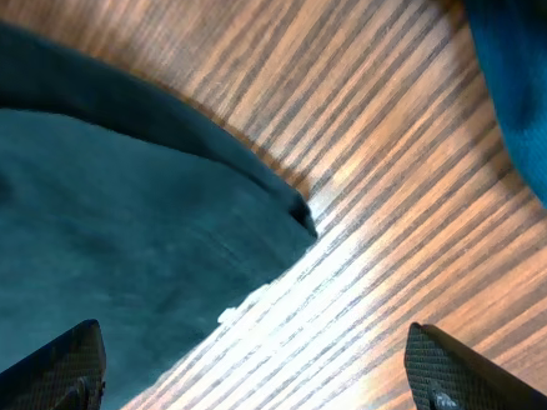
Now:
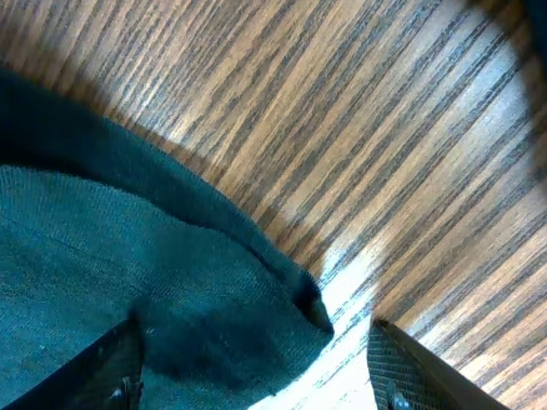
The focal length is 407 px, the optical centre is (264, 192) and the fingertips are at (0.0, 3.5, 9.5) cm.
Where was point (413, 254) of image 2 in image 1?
[372, 177]
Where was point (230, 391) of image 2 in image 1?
[236, 283]
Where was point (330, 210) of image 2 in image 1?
[310, 145]
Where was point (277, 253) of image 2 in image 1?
[274, 177]
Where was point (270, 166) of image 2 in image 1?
[264, 112]
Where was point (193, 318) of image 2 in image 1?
[201, 233]
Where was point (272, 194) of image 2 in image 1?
[266, 133]
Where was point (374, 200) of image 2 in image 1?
[343, 136]
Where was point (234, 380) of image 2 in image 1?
[238, 275]
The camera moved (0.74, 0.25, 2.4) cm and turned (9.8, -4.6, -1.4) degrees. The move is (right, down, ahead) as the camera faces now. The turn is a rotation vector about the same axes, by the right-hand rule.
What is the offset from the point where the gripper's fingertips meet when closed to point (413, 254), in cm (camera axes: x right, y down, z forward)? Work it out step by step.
Same point in image 1: (372, 177)
Lens distortion: small
Corrected for the turn = (372, 177) rotated by (-9.8, 4.6, 1.4) degrees = (409, 251)
Disparity in x = 409 - 413 = -4 px, too small to triangulate
Depth ~ 8.5 cm
Right of the camera = (x - centre x) * depth / focal length = (413 - 264) * 8.5 / 407 = 3.1 cm
Down from the camera = (y - centre y) * depth / focal length = (254 - 192) * 8.5 / 407 = 1.3 cm
From the fingertips = (right, down, depth) - fingertips = (3.1, 1.3, 8.5) - (0.0, 3.5, 9.5) = (3.1, -2.2, -1.0) cm
Between the fingers? no
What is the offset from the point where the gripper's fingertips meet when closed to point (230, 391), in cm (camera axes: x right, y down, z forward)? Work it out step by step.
Same point in image 1: (236, 283)
Lens distortion: small
Corrected for the turn = (236, 283) rotated by (-9.8, 4.6, 1.4) degrees = (265, 359)
Disparity in x = 265 - 230 = 35 px
Pixels from centre = 265 - 264 = 1 px
Depth = (focal length * move right - pixels from centre * move ahead) / disparity = (407 * 0.74 - 1 * 2.4) / 35 = (301.18 - 2.4) / 35 = 298.78 / 35 = 8.5 cm
Right of the camera = (x - centre x) * depth / focal length = (230 - 264) * 8.5 / 407 = -0.7 cm
Down from the camera = (y - centre y) * depth / focal length = (391 - 192) * 8.5 / 407 = 4.2 cm
From the fingertips = (right, down, depth) - fingertips = (-0.7, 4.2, 8.5) - (0.0, 3.5, 9.5) = (-0.7, 0.7, -1.0) cm
Between the fingers? yes
